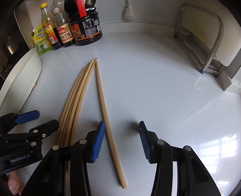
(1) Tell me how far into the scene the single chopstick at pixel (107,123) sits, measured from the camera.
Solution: About 12.9 cm.
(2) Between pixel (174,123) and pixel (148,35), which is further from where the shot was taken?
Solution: Pixel (148,35) is the more distant one.
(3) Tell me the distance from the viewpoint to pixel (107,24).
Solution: It's about 28.1 cm away.
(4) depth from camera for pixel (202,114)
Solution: It's about 12.2 cm away.
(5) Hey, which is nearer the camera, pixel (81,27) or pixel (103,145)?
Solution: Pixel (103,145) is nearer.
